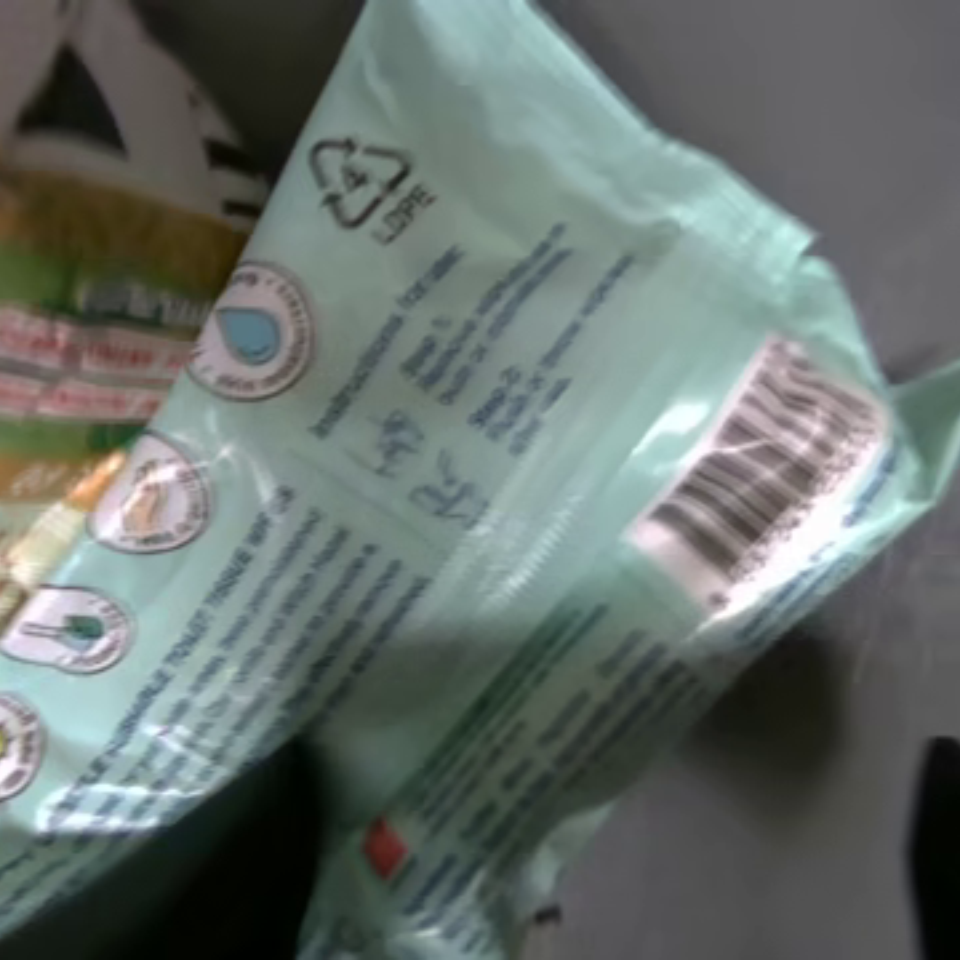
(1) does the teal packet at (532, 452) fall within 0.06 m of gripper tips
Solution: yes
